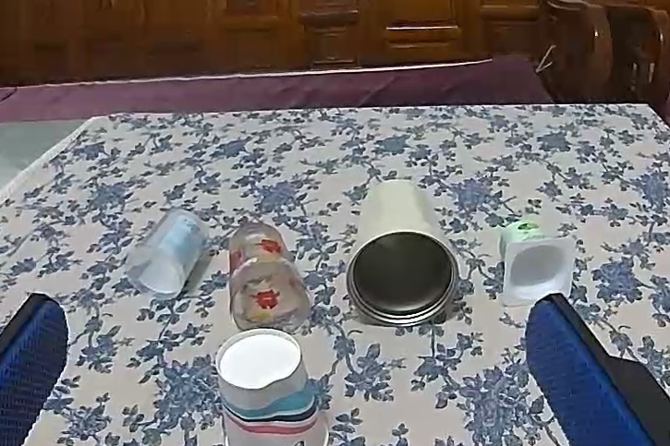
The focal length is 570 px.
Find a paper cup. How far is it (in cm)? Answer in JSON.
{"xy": [276, 427], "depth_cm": 31.8}
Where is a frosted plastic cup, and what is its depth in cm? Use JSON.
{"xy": [158, 264], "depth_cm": 50.8}
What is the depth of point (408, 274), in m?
0.47
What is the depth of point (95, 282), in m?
0.56
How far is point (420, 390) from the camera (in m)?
0.39
